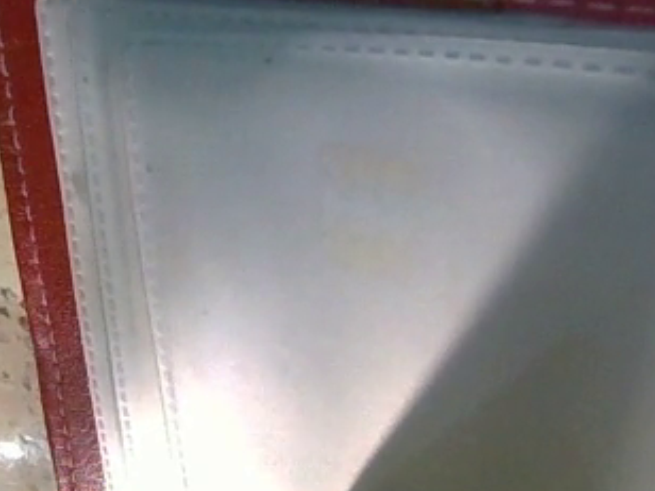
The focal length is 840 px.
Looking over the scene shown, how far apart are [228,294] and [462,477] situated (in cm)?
3.2

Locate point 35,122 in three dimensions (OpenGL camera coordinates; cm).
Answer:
(-3.4, 1.4, -9.8)

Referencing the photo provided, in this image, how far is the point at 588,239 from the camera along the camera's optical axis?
0.233ft

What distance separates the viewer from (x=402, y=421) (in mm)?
87

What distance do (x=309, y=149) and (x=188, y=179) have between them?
16 mm

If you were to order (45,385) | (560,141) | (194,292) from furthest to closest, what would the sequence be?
(45,385) > (194,292) > (560,141)

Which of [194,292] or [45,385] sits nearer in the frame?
[194,292]

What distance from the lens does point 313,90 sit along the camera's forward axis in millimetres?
79

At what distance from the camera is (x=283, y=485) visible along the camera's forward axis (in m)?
0.099

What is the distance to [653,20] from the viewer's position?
6.4cm

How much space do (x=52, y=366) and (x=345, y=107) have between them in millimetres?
61

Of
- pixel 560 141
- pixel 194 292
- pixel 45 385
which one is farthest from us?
pixel 45 385

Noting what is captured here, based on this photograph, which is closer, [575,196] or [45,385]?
[575,196]

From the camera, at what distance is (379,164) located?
0.256 feet

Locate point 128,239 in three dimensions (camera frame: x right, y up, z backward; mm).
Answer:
(-23, 1, -97)

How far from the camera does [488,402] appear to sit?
0.081m

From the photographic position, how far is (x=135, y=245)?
0.097m

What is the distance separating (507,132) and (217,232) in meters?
0.034

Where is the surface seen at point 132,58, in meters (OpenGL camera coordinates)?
(-0.020, 0.020, -0.088)

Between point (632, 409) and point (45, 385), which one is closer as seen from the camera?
point (632, 409)

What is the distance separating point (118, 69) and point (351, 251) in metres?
0.032

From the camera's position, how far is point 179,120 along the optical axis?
8.7cm

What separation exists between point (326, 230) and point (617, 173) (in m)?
0.028
